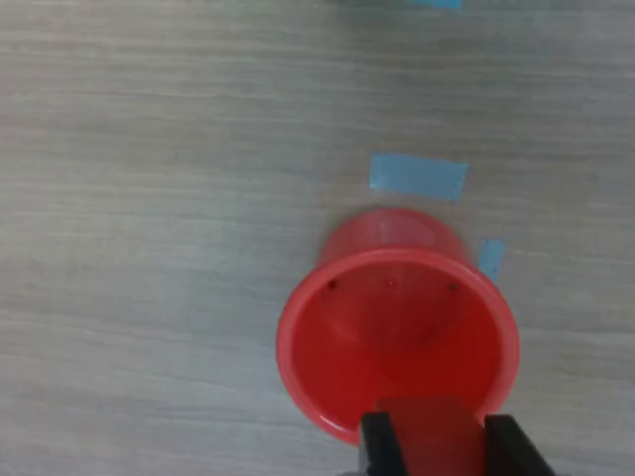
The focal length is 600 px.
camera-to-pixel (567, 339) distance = 312 millimeters
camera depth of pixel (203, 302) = 326 millimeters
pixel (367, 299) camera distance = 307 millimeters
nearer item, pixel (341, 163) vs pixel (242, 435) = pixel (341, 163)
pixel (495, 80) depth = 267 millimeters
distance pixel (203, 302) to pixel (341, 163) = 108 millimeters
